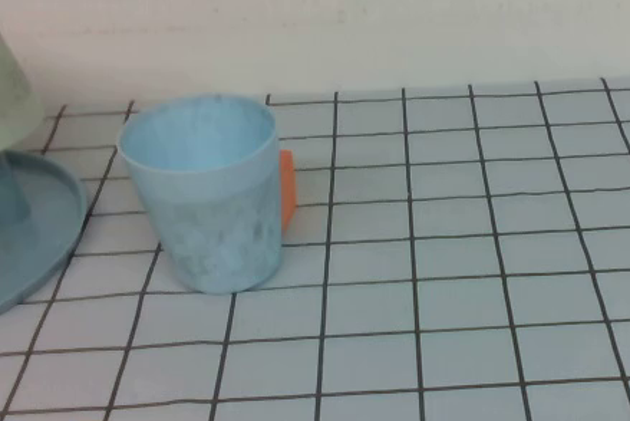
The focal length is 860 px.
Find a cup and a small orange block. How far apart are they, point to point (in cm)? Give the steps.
Cup: at (201, 154), depth ≈ 46.0 cm
Small orange block: at (290, 173), depth ≈ 48.4 cm
Offset in the image plane ≈ 4.4 cm
Depth offset = 48.4 − 46.0 = 2.4 cm
Total distance = √(offset in the image plane² + depth offset²) = √(4.4² + 2.4²) = 5.0 cm
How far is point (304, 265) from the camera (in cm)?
46.3
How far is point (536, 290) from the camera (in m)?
0.45
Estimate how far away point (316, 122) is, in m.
0.57
